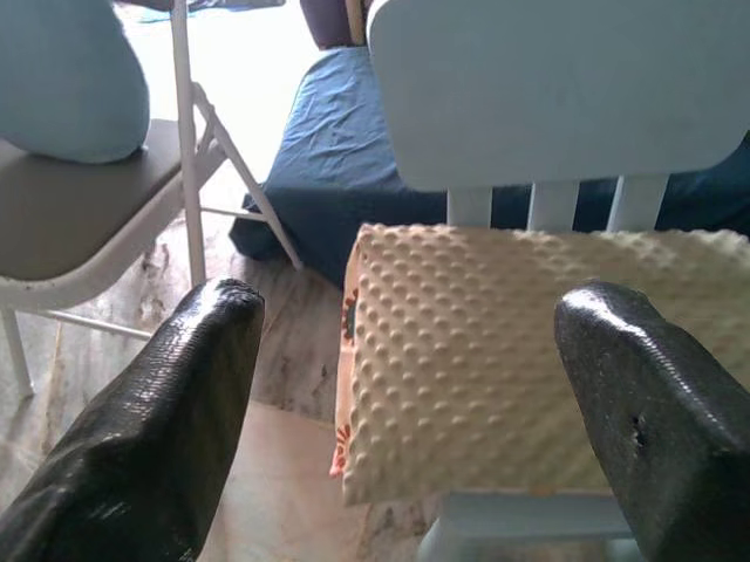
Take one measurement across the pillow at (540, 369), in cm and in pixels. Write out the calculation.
Physical span ≈ 25.3 cm
Endpoints: (539, 492), (543, 233)
Span in the image = √((543 − 539)² + (492 − 233)²) = 259 px
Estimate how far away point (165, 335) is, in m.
0.075
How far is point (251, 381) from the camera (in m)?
0.097
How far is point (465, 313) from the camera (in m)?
0.447
